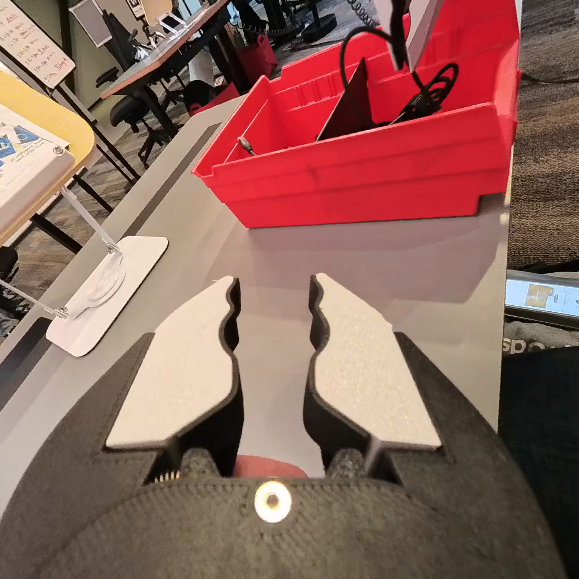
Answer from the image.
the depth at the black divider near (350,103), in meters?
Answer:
Close to 0.34 m.
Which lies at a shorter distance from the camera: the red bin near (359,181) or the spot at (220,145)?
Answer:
Closer: the red bin near (359,181)
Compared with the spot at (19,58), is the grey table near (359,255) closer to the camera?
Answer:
yes
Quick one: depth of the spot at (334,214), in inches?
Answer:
I'd estimate 13 in.
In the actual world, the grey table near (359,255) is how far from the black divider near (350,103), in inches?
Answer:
~7 in
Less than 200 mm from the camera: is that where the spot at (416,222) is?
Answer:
no
